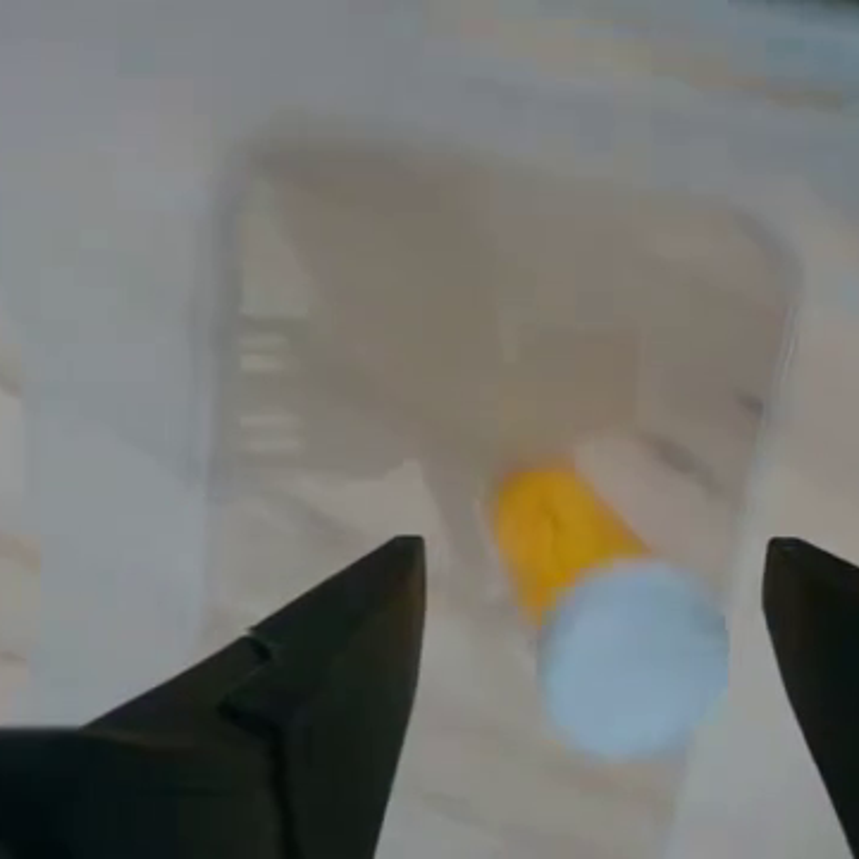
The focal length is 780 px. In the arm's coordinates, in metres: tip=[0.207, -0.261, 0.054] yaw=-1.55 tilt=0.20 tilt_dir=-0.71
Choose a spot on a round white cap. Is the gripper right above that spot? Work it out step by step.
Round white cap: at (635, 635)
Going straight down, the gripper lands at: (605, 566)
Error right in the image ~ 0.003 m
Error up in the image ~ -0.008 m
Image right, in the arm's axes = (cos(yaw), sin(yaw)) = (cos(-1.55), sin(-1.55)) = (0.021, -1.000)
Image up, in the arm's axes = (-sin(yaw), cos(yaw)) = (1.000, 0.021)
Move = error right * image right + error up * image up = 0.003 * (0.021, -1.000) + (-0.008) * (1.000, 0.021) = (-0.008, -0.003) m
New position = tip + move = (0.207, -0.261) + (-0.008, -0.003) = (0.199, -0.264) m
Length of the move = sqrt((-0.008)**2 + (-0.003)**2) = 0.009 m
Lined up (within 0.02 m)? 0.009 < 0.02, so yes
